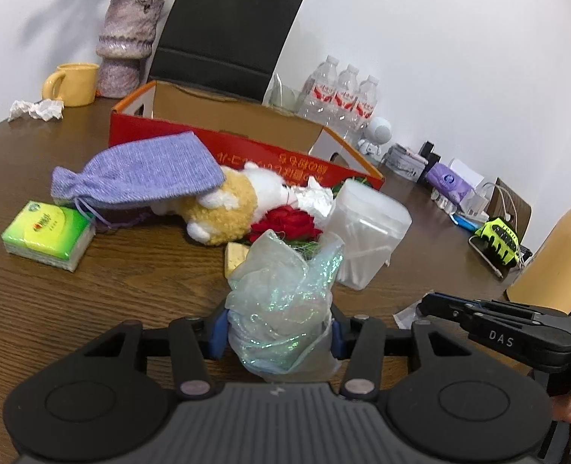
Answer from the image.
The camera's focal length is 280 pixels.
| farther from camera (the lilac knitted pouch at pixel (140, 176) vs the red fabric flower at pixel (287, 223)) | The red fabric flower |
| the red cardboard box at pixel (264, 153) distance to camera | 28.4 centimetres |
| the wooden worktop at pixel (128, 292) behind the crumpled iridescent organza bag at pixel (283, 304) (depth) | 4.4 centimetres |
| farther from viewpoint the yellow mug at pixel (72, 84) vs the tan-and-white plush toy at pixel (226, 206) | The yellow mug |
| range the frosted plastic jar at pixel (370, 232) to the black paper bag at pixel (223, 40) | 49.7 centimetres |
